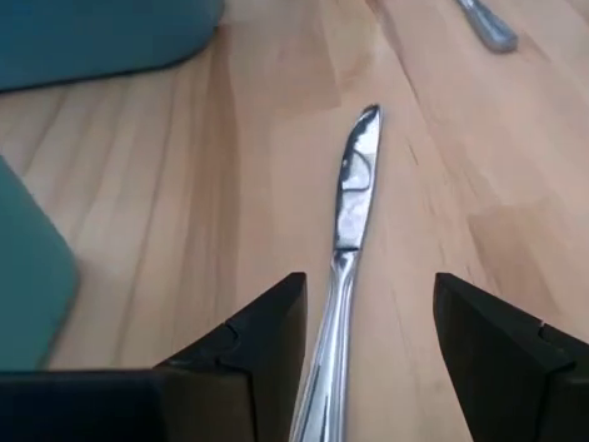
In the end effector's frame, the blade at 359,163's up/down displacement from the approach line is 13 mm up.
The left/right displacement of the silver table knife at 317,427 relative to the tool tip is 16 mm left.
Relative to the jaws, the side-to-side position of the teal bin at 3,259 is 130 mm left.
On the wrist cam picture, the silver table knife at 317,427 is away from where the fingers aim, vertically, by 55 mm down.
In the pointing direction, the distance still to close between the jaws and the teal bin at 3,259 is 34 mm.
